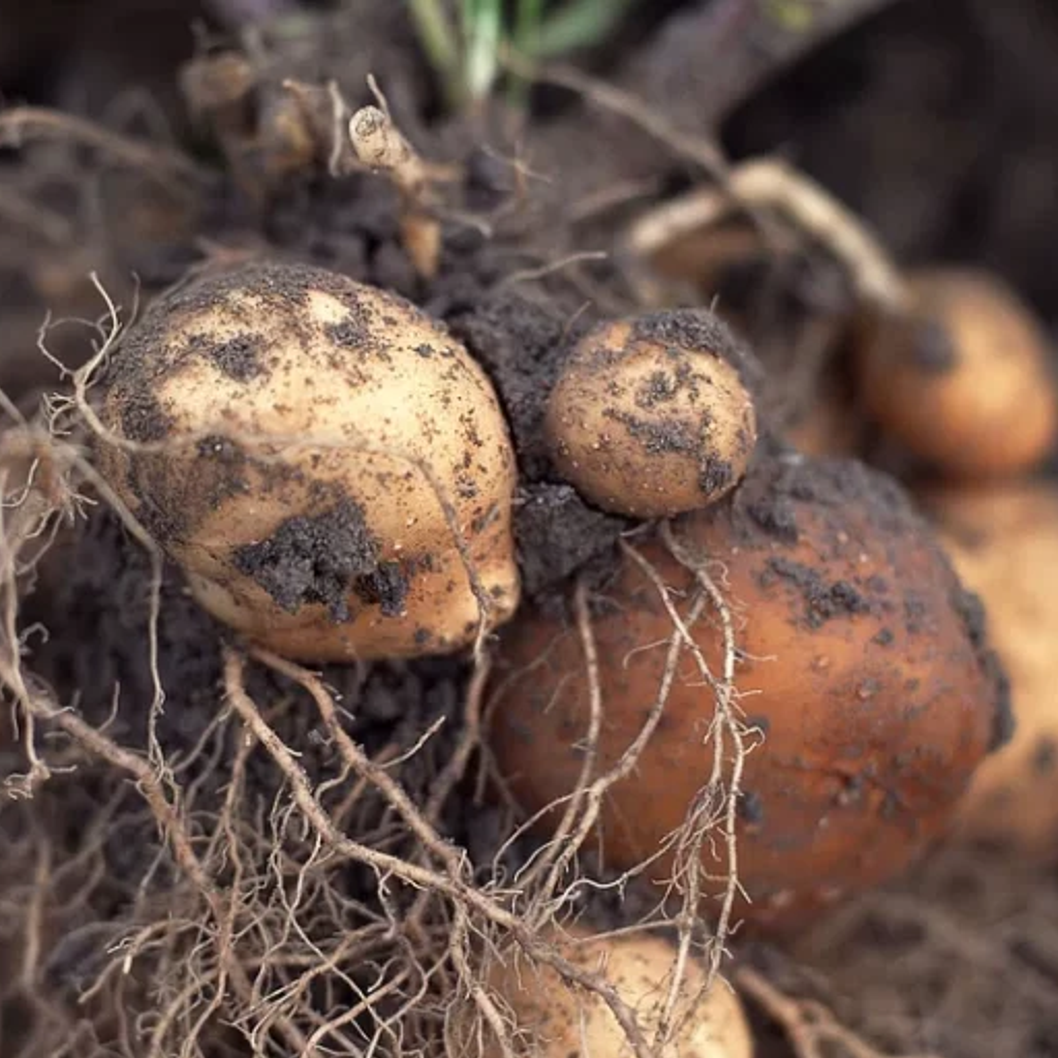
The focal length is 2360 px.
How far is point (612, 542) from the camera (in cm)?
32.4
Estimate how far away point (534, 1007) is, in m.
0.320
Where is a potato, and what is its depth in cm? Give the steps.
Position in the image: (804, 687)
Opposite edges: (494, 753), (982, 641)
Span in pixels = √((982 - 494)² + (753 - 641)²) = 501 px
True span ≈ 6.9 cm
Depth = focal length · true span / span in pixels = 2360 · 6.9 / 501 = 32.5 cm
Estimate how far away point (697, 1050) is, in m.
0.322
